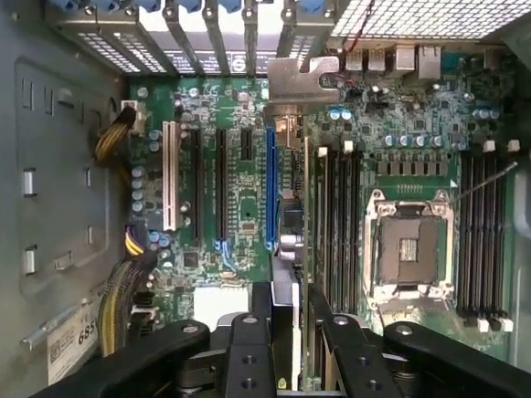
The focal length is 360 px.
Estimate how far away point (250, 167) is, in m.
0.295
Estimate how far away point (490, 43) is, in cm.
26.5
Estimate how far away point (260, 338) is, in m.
0.096
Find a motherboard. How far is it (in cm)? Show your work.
Pixel: (401, 146)
Endpoints: (131, 192), (510, 207)
Span in pixels = √((510 − 131)² + (207 − 192)²) = 379 px
Actual span ≈ 31.4 cm
Depth = focal length × actual span ÷ span in pixels = 360 × 31.4 ÷ 379 = 29.8 cm
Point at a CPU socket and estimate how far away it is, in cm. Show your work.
Pixel: (408, 237)
Endpoints: (407, 299), (409, 201)
Span in pixels = √((409 − 407)² + (299 − 201)²) = 98 px
Actual span ≈ 8.1 cm
Depth = focal length × actual span ÷ span in pixels = 360 × 8.1 ÷ 98 = 29.8 cm
